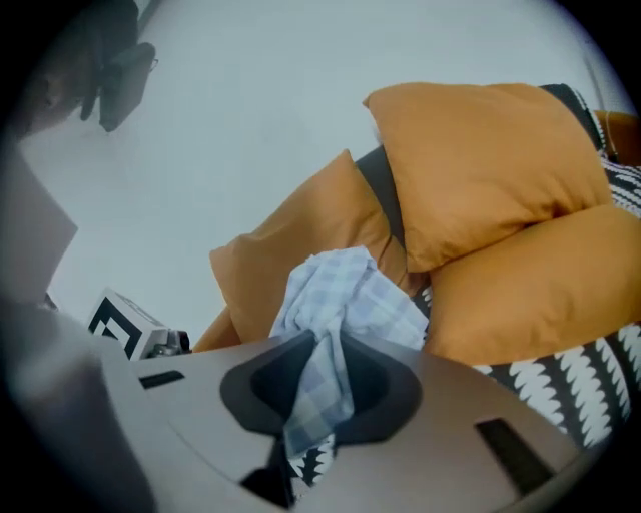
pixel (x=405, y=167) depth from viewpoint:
0.18m
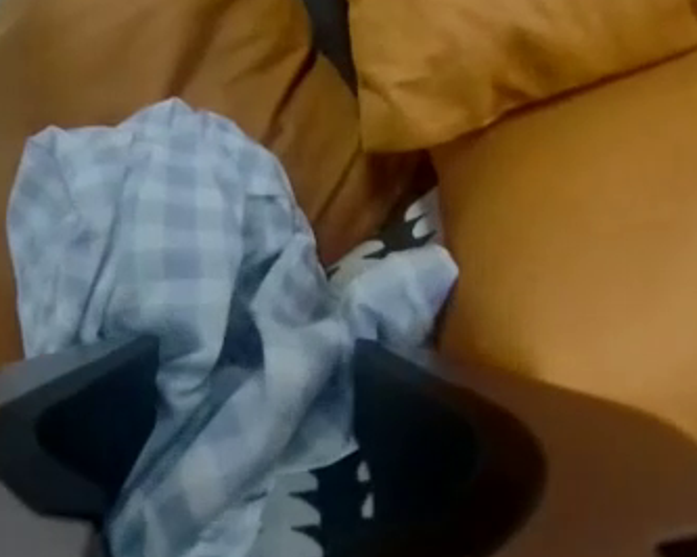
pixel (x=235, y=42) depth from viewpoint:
0.15m
